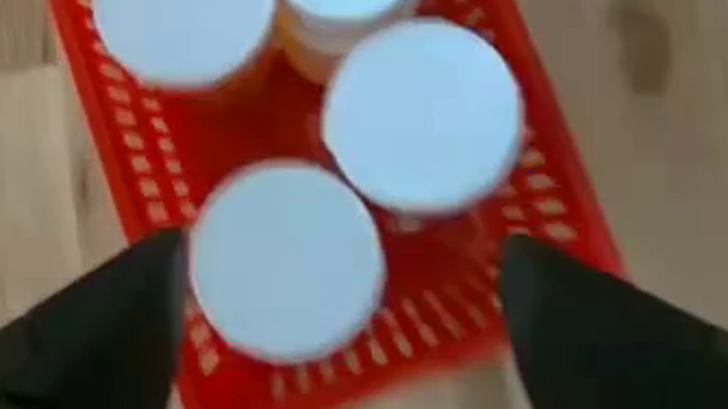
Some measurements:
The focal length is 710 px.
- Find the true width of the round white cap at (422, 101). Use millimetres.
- 45 mm
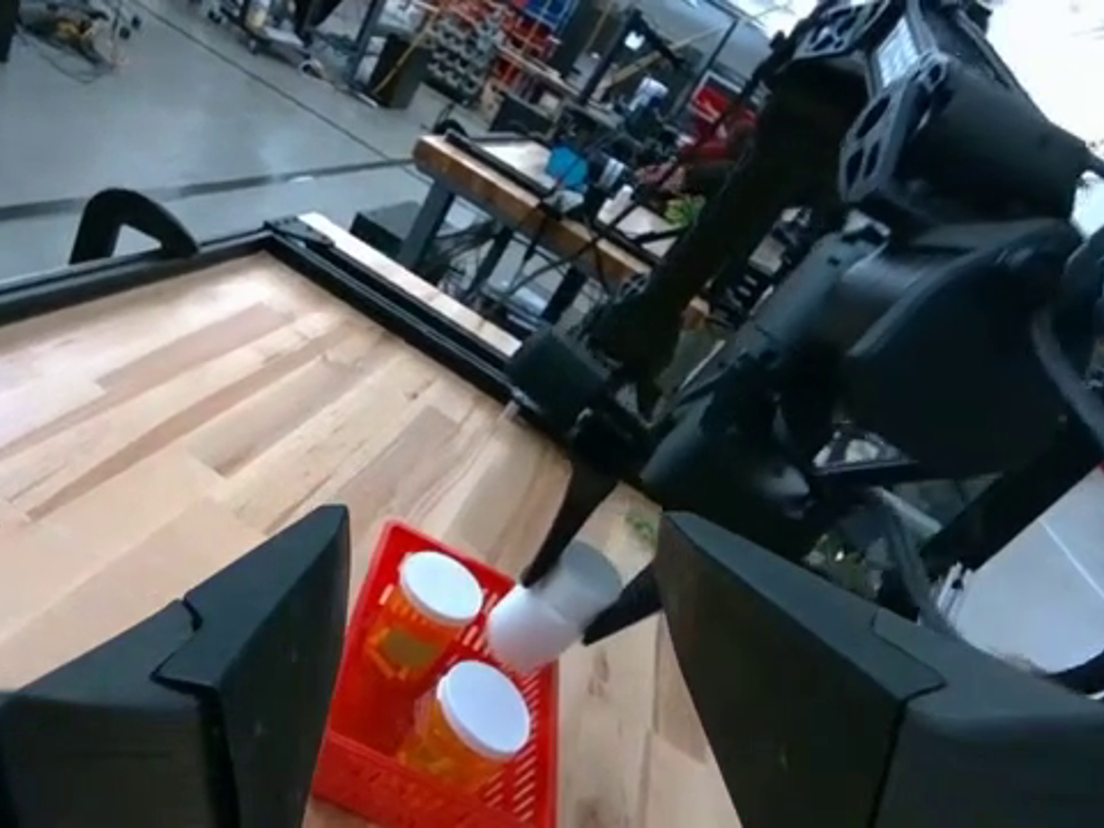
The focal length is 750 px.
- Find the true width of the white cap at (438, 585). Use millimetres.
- 46 mm
